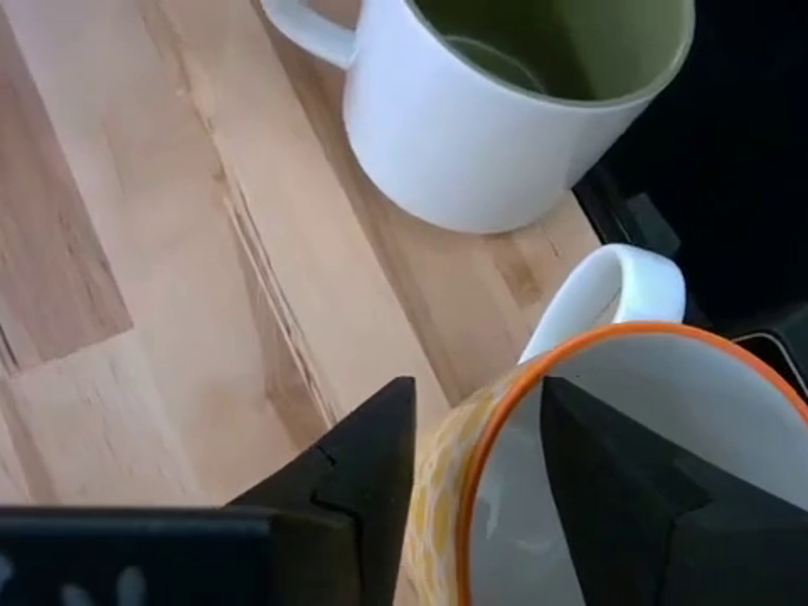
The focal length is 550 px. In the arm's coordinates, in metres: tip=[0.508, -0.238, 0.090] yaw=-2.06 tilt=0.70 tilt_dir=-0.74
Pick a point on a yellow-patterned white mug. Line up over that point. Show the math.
Yellow-patterned white mug: at (722, 401)
Spot straight below the gripper: (486, 403)
Gap right in the image ≈ 0.053 m
Gap up in the image ≈ 0.001 m
Image right, in the arm's axes = (cos(yaw), sin(yaw)) = (cos(-2.06), sin(-2.06)) = (-0.470, -0.883)
Image up, in the arm's axes = (-sin(yaw), cos(yaw)) = (0.883, -0.470)
Move = gap right × image right + gap up × image up = 0.053 × (-0.470, -0.883) + 0.001 × (0.883, -0.470) = (-0.024, -0.047) m
New position = tip + move = (0.508, -0.238) + (-0.024, -0.047) = (0.484, -0.285) m
Distance to move = √((-0.024)² + (-0.047)²) = 0.053 m
Already lined up (within 0.02 m)? 0.053 ≥ 0.02, so no
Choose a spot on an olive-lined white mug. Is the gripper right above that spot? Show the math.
Olive-lined white mug: at (517, 101)
Spot straight below the gripper: (486, 403)
Gap right in the image ≈ 0.014 m
Gap up in the image ≈ 0.081 m
Image right, in the arm's axes = (cos(yaw), sin(yaw)) = (cos(-2.06), sin(-2.06)) = (-0.470, -0.883)
Image up, in the arm's axes = (-sin(yaw), cos(yaw)) = (0.883, -0.470)
Move = gap right × image right + gap up × image up = 0.014 × (-0.470, -0.883) + 0.081 × (0.883, -0.470) = (0.065, -0.050) m
New position = tip + move = (0.508, -0.238) + (0.065, -0.050) = (0.573, -0.288) m
Distance to move = √(0.065² + (-0.050)²) = 0.082 m
Lined up (within 0.02 m)? 0.082 ≥ 0.02, so no
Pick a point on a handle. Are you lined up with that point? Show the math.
Handle: at (601, 288)
Spot straight below the gripper: (486, 403)
Gap right in the image ≈ 0.041 m
Gap up in the image ≈ 0.036 m
Image right, in the arm's axes = (cos(yaw), sin(yaw)) = (cos(-2.06), sin(-2.06)) = (-0.470, -0.883)
Image up, in the arm's axes = (-sin(yaw), cos(yaw)) = (0.883, -0.470)
Move = gap right × image right + gap up × image up = 0.041 × (-0.470, -0.883) + 0.036 × (0.883, -0.470) = (0.013, -0.053) m
New position = tip + move = (0.508, -0.238) + (0.013, -0.053) = (0.521, -0.291) m
Distance to move = √(0.013² + (-0.053)²) = 0.055 m
Lined up (within 0.02 m)? 0.055 ≥ 0.02, so no
